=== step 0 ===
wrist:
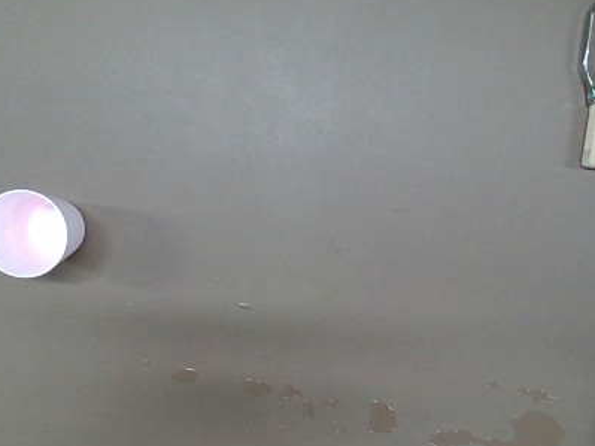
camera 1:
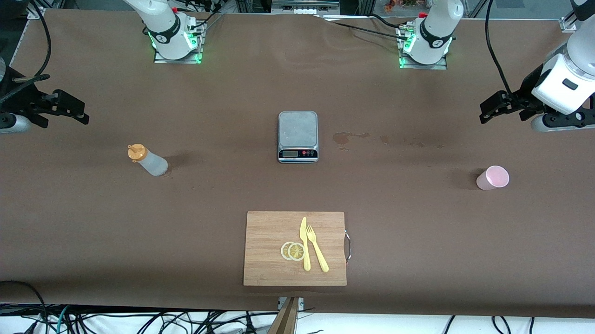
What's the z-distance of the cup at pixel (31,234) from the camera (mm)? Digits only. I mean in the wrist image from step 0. 553
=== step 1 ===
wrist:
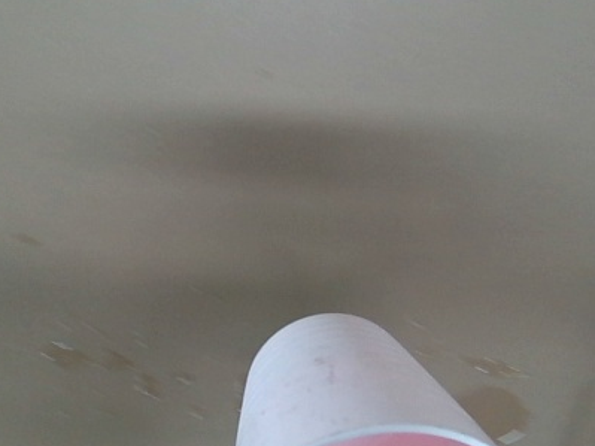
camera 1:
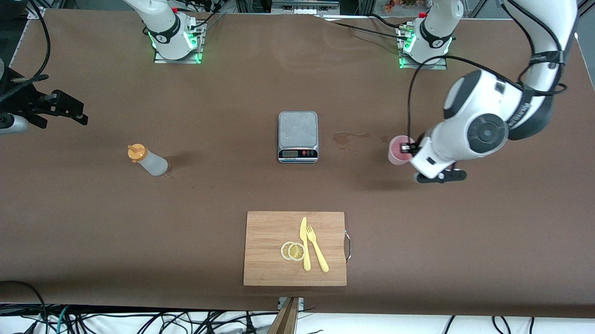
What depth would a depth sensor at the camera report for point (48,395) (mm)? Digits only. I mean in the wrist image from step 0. 577
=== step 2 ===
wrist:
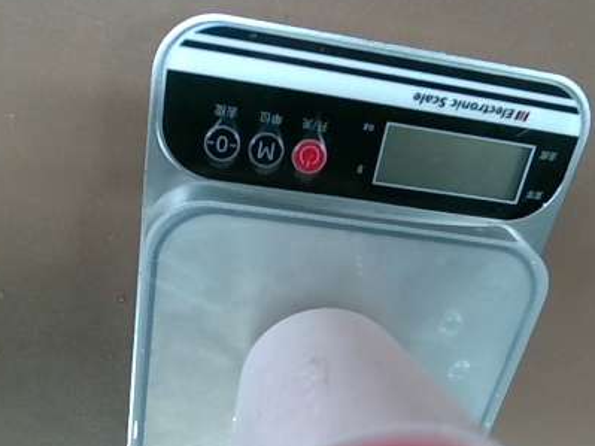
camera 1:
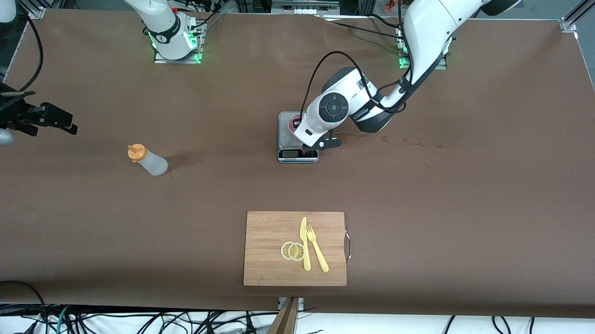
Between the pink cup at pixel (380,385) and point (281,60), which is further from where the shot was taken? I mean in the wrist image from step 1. point (281,60)
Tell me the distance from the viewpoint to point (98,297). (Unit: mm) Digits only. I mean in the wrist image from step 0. 575
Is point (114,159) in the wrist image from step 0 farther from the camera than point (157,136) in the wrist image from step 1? yes
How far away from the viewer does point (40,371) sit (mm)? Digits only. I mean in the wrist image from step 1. 388
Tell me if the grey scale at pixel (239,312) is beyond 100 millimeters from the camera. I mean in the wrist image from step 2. yes
